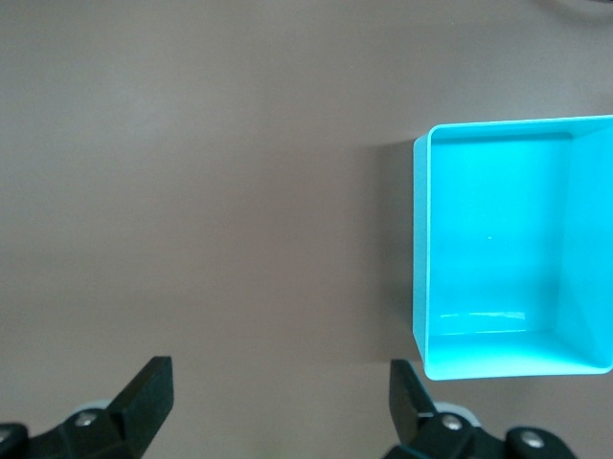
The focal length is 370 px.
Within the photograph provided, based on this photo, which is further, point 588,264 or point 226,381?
point 226,381

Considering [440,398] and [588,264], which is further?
[440,398]

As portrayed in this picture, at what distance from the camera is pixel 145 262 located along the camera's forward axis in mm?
558

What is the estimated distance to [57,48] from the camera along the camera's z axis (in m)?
0.500

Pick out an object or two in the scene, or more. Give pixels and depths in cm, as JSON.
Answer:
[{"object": "bin", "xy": [497, 258], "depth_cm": 55.0}]

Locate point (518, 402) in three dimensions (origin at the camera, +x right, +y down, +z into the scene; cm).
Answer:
(34.1, 27.9, 59.6)

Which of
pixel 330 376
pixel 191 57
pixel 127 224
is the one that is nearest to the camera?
pixel 191 57

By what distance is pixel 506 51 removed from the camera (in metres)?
0.494

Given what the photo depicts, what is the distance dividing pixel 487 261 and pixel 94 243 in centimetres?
58.9

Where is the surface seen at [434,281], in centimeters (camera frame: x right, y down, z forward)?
(18.9, 7.6, 55.8)

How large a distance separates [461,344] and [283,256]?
11.65 inches

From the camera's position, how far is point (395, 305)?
567 mm

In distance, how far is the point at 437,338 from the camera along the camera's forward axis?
570 millimetres

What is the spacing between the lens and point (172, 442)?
2.036 feet

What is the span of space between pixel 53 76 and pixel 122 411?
0.562 meters

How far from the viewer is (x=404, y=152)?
52.2cm

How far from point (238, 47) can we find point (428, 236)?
35.4 cm

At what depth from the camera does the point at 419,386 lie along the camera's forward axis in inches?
4.90
